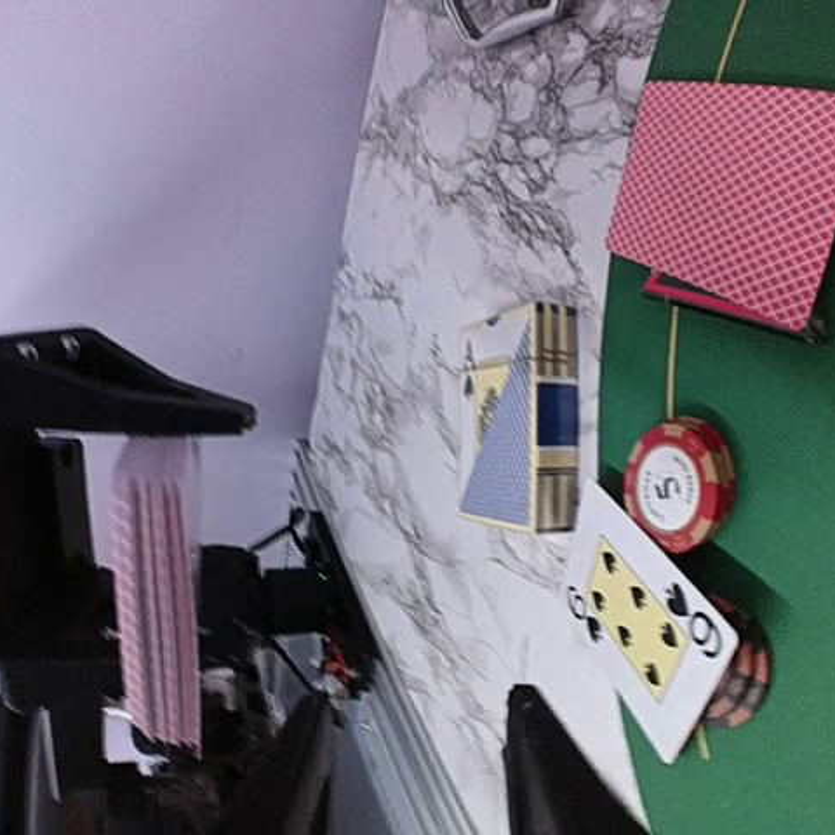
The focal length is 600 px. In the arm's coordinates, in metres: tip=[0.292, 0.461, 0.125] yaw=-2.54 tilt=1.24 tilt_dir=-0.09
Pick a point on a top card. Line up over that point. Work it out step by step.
Top card: at (665, 644)
Spot straight below the gripper: (782, 626)
Error right in the picture ≈ -0.039 m
Error up in the picture ≈ -0.007 m
Picture right, in the arm's axes = (cos(yaw), sin(yaw)) = (cos(-2.54), sin(-2.54)) = (-0.824, -0.566)
Picture up, in the arm's axes = (-sin(yaw), cos(yaw)) = (0.566, -0.824)
Move = error right * picture right + error up * picture up = -0.039 * (-0.824, -0.566) + (-0.007) * (0.566, -0.824) = (0.028, 0.028) m
New position = tip + move = (0.292, 0.461) + (0.028, 0.028) = (0.320, 0.489) m
Length of the move = sqrt(0.028^2 + 0.028^2) = 0.040 m
Lined up before the move (within 0.02 m)? 0.040 >= 0.02, so no
